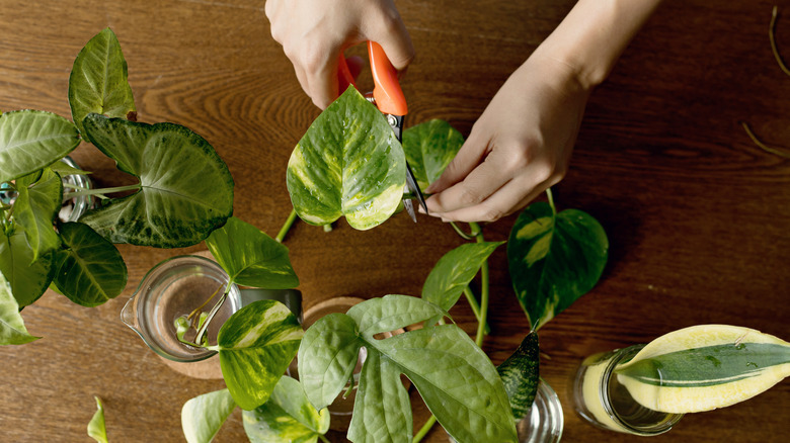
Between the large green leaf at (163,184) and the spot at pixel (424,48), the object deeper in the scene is the spot at pixel (424,48).
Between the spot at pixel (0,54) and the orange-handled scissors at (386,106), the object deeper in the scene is the spot at pixel (0,54).
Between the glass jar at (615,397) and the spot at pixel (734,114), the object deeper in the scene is the spot at pixel (734,114).
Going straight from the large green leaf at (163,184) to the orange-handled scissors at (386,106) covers 8.0 inches.
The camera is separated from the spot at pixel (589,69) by 23.2 inches.
